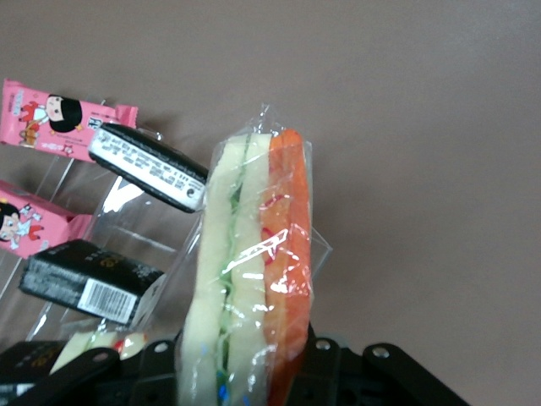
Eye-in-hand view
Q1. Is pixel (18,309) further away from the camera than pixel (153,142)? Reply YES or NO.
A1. YES.

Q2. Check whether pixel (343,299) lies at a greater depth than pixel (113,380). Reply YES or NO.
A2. YES.

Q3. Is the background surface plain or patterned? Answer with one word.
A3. Plain

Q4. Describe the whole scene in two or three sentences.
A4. A black gripper at the bottom of the view is at a clear-wrapped item that looks like a sandwich, with pale and orange layers. To the left, pink packets with a cartoon character and black packages with white labels sit in a clear plastic holder. Behind everything is a plain greyish-brown surface.

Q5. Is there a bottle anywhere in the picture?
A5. No, there isn't.

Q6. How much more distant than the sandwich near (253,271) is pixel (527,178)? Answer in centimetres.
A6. Around 22.8 cm deeper.

